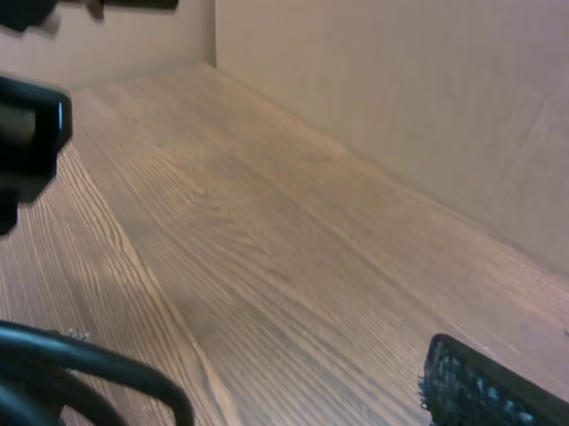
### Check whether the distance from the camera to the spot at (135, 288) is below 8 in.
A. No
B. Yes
A

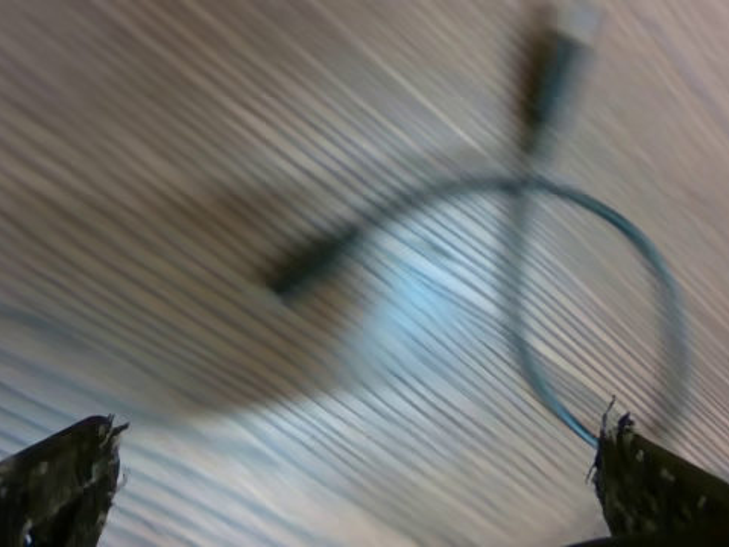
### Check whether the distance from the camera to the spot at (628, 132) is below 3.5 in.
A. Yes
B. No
B

